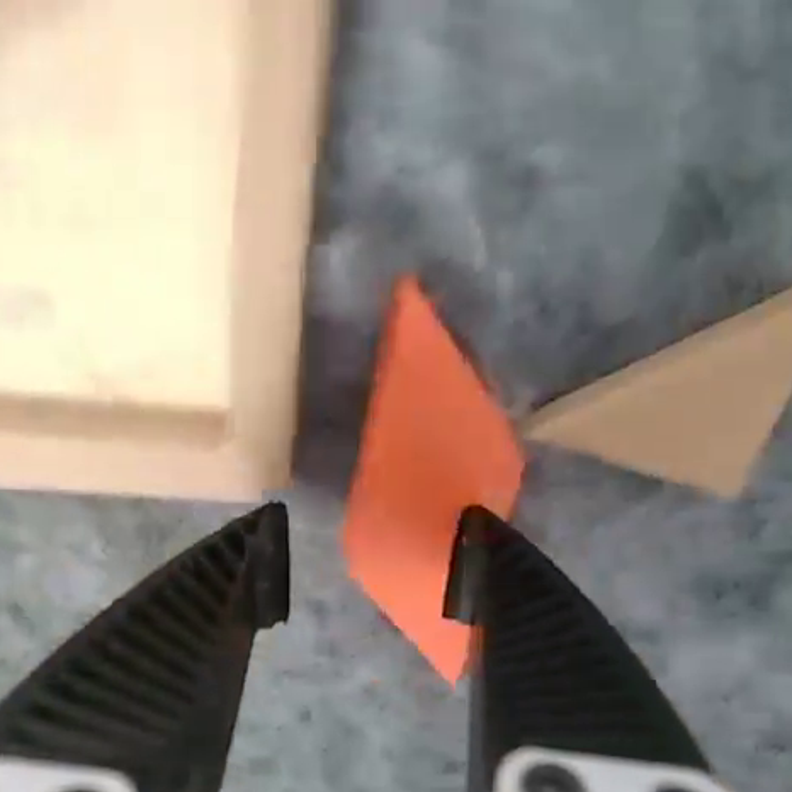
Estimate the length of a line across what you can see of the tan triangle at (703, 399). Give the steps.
True size ≈ 2.5 cm
Edge pixels: (676, 343), (744, 485)
Size in the image = √((744 − 676)² + (485 − 343)²) = 157 px
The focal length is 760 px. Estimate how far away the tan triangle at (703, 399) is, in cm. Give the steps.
Depth = focal length × true size ÷ size in the image = 760 × 2.5 ÷ 157 = 12.1 cm
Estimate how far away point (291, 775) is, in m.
0.16
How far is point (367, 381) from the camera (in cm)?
12.0
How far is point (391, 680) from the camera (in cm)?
14.7
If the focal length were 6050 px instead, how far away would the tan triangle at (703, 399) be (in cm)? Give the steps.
Depth = focal length × true size ÷ size in the image = 6050 × 2.5 ÷ 157 = 96.3 cm
